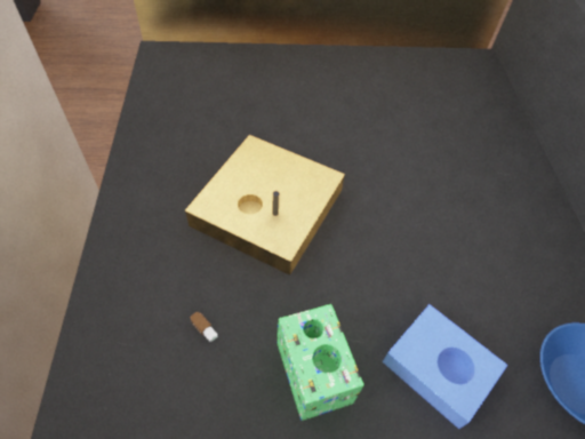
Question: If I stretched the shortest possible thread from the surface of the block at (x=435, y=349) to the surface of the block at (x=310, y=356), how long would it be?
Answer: 5.7 centimetres.

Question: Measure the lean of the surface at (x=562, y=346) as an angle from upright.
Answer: 37 degrees.

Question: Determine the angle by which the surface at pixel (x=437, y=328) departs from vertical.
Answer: 90 degrees.

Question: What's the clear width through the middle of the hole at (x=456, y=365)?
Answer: 4.6 centimetres.

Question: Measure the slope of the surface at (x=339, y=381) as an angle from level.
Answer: 0 degrees.

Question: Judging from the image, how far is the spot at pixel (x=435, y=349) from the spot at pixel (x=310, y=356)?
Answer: 17.0 centimetres.

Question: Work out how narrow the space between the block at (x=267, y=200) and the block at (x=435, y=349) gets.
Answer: 17.4 centimetres.

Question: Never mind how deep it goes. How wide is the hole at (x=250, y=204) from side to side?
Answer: 3.8 centimetres.

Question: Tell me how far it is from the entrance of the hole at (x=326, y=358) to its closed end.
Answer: 3.5 centimetres.

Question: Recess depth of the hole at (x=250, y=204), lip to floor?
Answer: 1.7 centimetres.

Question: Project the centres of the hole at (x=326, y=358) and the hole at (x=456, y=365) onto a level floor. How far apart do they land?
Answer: 16.5 centimetres.

